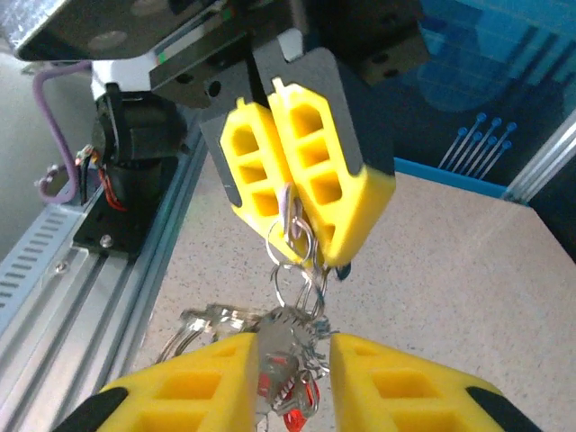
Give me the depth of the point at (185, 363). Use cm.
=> approximately 7.4 centimetres
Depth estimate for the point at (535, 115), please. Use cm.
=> approximately 70.9 centimetres
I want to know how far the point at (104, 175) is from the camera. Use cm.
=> approximately 39.2 centimetres
